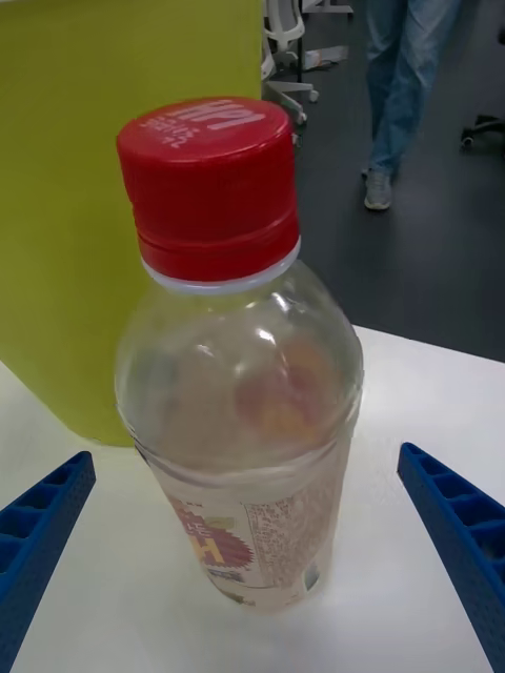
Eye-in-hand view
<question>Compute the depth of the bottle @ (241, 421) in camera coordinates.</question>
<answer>about 8.8 cm</answer>
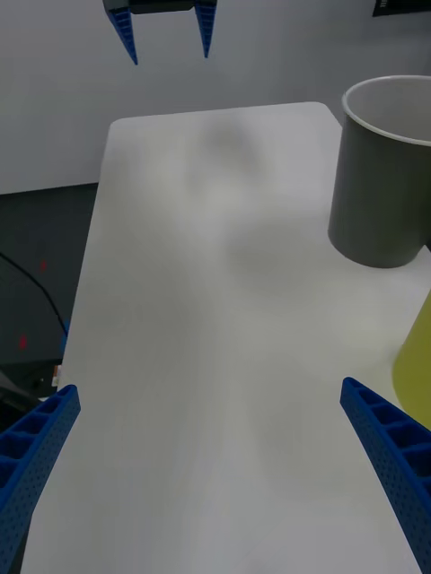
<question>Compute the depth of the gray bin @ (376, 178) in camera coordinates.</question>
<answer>about 46.3 cm</answer>
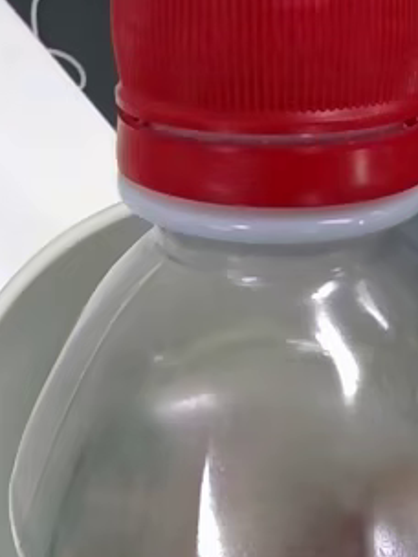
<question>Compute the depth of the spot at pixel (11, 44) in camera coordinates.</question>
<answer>about 53.3 cm</answer>
